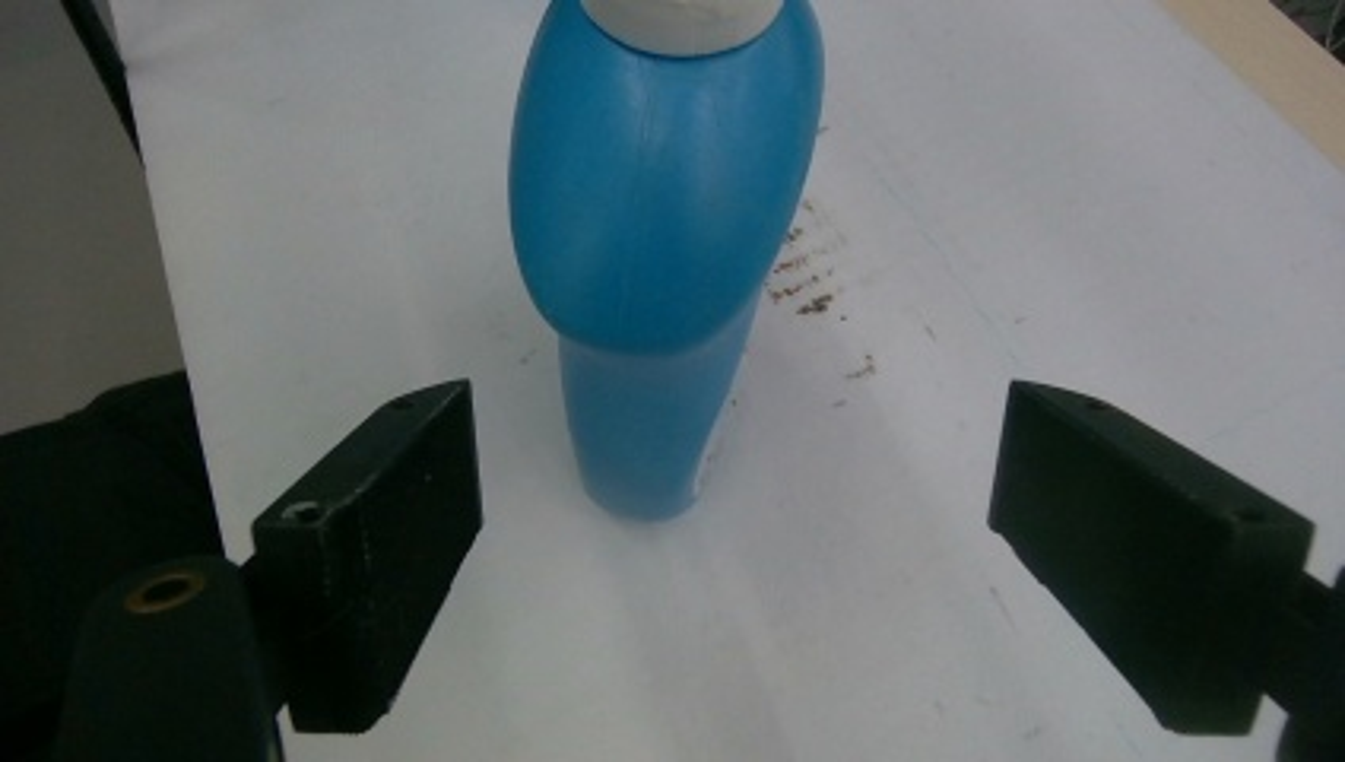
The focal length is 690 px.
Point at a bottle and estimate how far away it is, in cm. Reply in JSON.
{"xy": [661, 271], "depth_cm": 10.9}
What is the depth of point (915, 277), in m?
0.29
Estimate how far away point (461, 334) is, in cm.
27.4
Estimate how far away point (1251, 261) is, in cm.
30.0
